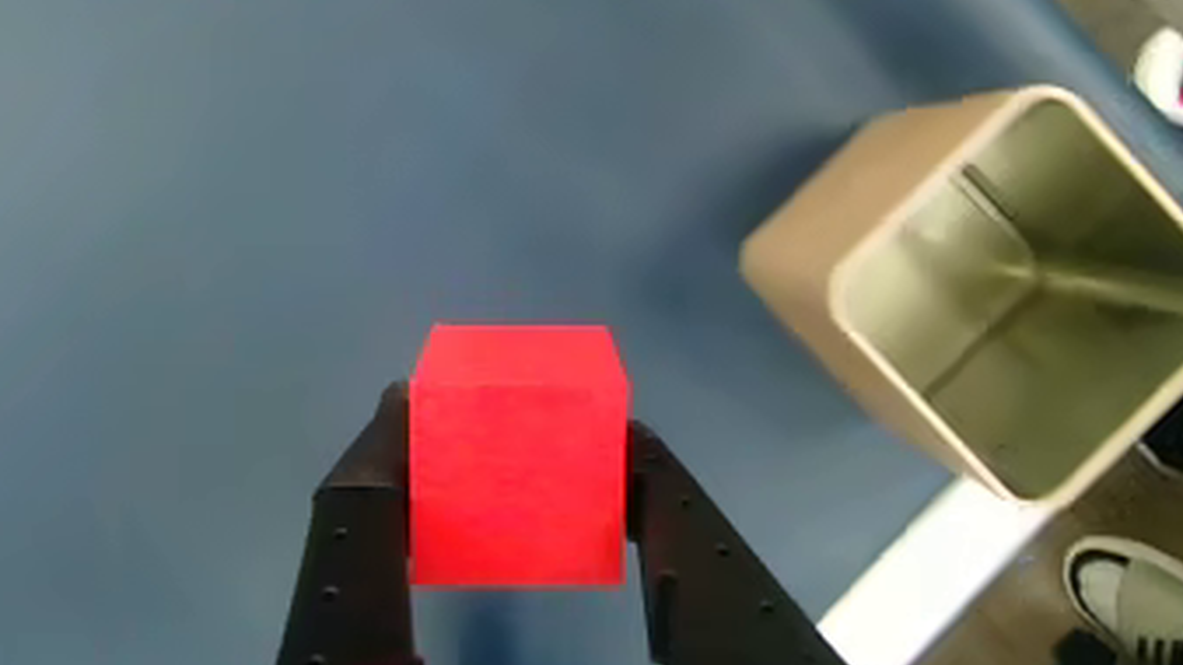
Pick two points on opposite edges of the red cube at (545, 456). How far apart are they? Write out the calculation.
Real size ≈ 3.2 cm
Edges: (411, 456), (624, 456)
Size in pixels = 624 − 411 = 213 px
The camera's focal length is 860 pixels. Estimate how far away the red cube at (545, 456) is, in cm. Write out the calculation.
Depth = focal length × real size / size in pixels = 860 × 3.2 / 213 = 12.9 cm
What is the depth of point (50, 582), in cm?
26.6
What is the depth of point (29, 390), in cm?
26.3
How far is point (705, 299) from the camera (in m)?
0.283
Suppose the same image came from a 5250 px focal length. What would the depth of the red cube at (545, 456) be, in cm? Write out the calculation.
Depth = focal length × real size / size in pixels = 5250 × 3.2 / 213 = 78.9 cm
